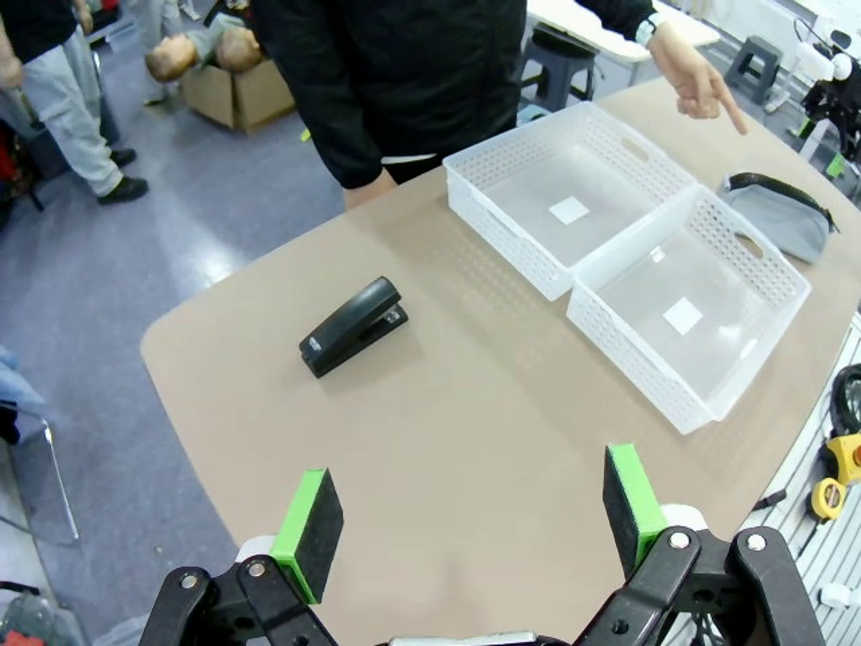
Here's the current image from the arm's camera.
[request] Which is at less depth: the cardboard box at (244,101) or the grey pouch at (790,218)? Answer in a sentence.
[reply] Of the cardboard box at (244,101) and the grey pouch at (790,218), the shallower in depth is the grey pouch.
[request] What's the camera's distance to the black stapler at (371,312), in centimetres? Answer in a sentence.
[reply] Looking through the camera, the black stapler at (371,312) is about 47.8cm away.
